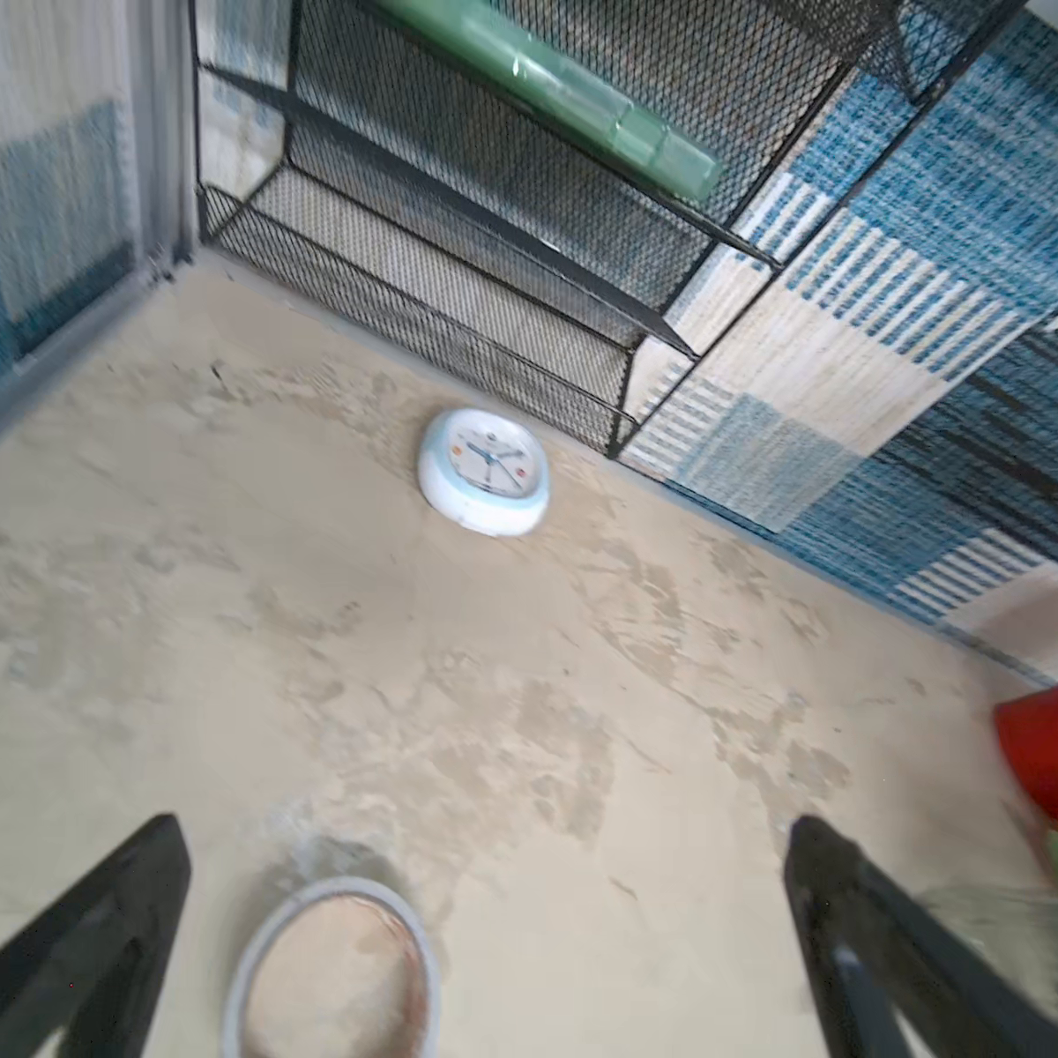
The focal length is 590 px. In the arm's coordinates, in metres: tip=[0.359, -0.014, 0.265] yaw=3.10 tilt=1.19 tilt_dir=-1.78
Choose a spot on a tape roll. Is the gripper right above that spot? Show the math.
Tape roll: pixel (330, 972)
Going straight down, the gripper lands at: (300, 966)
Gap right in the image ≈ 0.013 m
Gap up in the image ≈ -0.001 m
Image right, in the arm's axes = (cos(yaw), sin(yaw)) = (cos(3.10), sin(3.10)) = (-0.999, 0.042)
Image up, in the arm's axes = (-sin(yaw), cos(yaw)) = (-0.042, -0.999)
Move = gap right · image right + gap up · image up = 0.013 · (-0.999, 0.042) + (-0.001) · (-0.042, -0.999) = (-0.013, 0.002) m
Target = tip + move = (0.359, -0.014) + (-0.013, 0.002) = (0.346, -0.012) m
Distance to move = √((-0.013)² + 0.002²) = 0.013 m
Lined up (within 0.02 m)? 0.013 < 0.02, so yes
